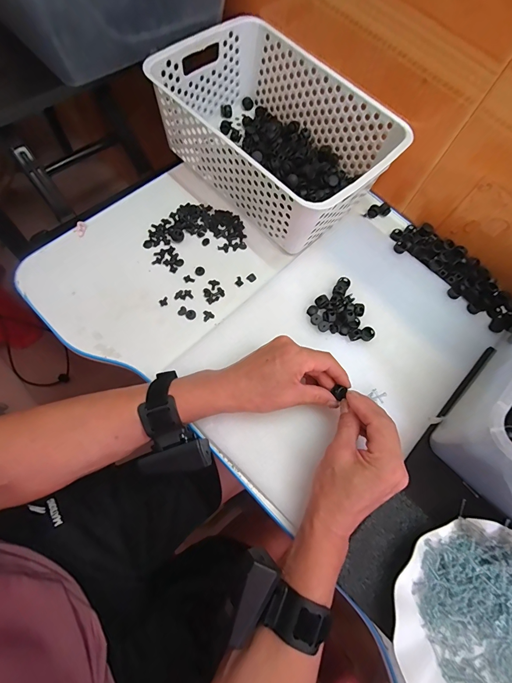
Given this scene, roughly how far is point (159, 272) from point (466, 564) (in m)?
0.47

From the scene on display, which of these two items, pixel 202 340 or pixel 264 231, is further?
pixel 264 231

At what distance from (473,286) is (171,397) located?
431mm

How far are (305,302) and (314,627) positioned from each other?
33.2cm

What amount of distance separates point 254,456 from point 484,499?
25.1 cm

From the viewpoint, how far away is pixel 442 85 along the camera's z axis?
394 millimetres

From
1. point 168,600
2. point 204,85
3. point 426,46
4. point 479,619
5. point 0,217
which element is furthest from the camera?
point 0,217

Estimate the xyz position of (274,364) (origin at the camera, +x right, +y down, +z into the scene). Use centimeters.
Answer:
(1.9, 2.3, 33.9)

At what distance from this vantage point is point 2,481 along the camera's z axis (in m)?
0.30

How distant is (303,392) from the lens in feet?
1.18

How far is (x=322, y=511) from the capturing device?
0.31m

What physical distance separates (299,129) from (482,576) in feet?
2.01

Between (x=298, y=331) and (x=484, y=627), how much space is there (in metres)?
0.34

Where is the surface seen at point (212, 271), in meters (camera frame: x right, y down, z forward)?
(-0.059, -0.095, 0.461)

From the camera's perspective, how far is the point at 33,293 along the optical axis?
42.6cm

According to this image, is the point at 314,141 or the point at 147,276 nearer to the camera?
the point at 147,276

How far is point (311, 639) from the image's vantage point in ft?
0.93

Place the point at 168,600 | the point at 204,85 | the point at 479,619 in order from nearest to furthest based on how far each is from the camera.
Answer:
the point at 479,619 → the point at 168,600 → the point at 204,85

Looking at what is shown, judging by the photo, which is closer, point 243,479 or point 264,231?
point 243,479

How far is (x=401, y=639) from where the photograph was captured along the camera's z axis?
0.30 metres

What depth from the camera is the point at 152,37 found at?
42.8cm

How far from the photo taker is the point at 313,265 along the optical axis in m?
0.46

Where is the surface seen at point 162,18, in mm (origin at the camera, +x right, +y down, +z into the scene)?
(-116, -402, 425)
